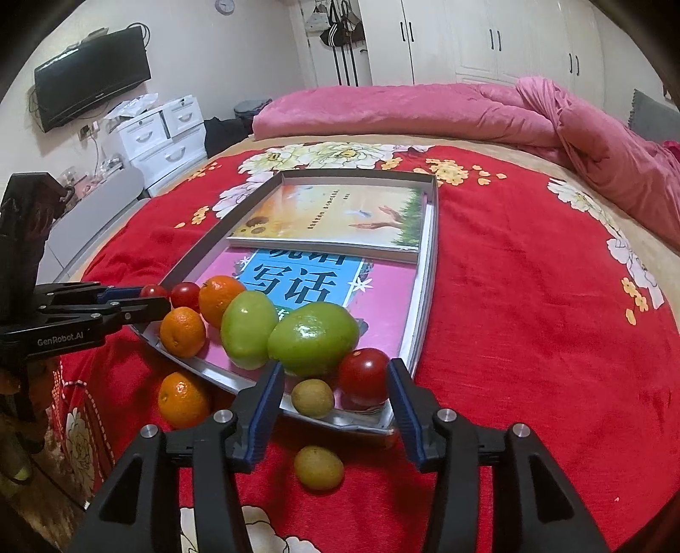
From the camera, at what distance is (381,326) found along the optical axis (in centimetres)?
18.2

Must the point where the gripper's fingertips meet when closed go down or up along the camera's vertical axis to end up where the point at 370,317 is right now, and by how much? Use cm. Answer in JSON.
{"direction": "up", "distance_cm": 2.2}

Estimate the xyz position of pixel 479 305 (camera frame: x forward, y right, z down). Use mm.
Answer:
(176, 107, 6)

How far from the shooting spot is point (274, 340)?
14.5cm

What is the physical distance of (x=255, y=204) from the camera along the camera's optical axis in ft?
1.04

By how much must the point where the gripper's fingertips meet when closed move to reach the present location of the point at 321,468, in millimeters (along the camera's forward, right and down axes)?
(-18, -9, 49)

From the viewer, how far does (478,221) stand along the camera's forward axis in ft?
0.79

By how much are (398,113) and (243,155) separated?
0.40 meters

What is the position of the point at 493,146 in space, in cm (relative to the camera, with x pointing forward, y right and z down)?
(47.0, 37.7, -36.5)

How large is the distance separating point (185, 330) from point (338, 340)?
112 mm

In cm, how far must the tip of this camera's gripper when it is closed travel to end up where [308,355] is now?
1.9

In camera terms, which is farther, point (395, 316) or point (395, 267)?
point (395, 267)

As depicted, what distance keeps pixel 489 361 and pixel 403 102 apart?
2.265 feet

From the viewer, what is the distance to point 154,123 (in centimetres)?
90.1

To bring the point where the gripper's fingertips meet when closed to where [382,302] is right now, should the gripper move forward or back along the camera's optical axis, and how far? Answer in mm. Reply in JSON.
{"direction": "forward", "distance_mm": 67}

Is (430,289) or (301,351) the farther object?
(430,289)

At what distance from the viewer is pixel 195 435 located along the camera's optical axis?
0.06m

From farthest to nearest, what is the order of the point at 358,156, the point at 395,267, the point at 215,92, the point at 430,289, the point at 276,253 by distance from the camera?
the point at 215,92 → the point at 358,156 → the point at 276,253 → the point at 395,267 → the point at 430,289

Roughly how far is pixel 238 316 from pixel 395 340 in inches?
4.11

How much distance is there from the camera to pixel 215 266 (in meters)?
0.26

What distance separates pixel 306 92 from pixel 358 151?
0.53 meters

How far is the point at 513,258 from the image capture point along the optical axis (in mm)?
199

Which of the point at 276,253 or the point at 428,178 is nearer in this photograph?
the point at 276,253

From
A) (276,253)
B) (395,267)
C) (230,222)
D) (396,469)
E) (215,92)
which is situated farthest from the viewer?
(215,92)

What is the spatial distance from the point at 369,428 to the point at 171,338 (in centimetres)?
14.8

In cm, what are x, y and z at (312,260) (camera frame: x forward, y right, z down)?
(23.9, -2.3, -3.4)

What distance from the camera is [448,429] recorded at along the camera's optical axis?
6.6 centimetres
